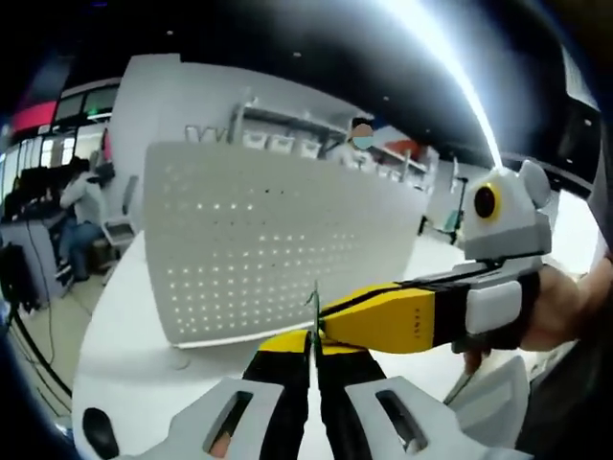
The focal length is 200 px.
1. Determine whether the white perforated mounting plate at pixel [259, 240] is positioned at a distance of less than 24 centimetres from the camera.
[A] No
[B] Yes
[A]
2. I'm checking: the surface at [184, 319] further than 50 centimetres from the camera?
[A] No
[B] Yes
[A]
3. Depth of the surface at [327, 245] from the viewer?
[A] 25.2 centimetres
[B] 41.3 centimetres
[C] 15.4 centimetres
[B]
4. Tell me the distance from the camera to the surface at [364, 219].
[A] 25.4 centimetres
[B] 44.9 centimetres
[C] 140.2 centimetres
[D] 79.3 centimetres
[B]
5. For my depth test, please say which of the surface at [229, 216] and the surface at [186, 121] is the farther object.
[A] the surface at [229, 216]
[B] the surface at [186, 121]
[B]
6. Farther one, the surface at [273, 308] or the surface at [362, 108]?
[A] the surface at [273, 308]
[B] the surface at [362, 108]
[B]
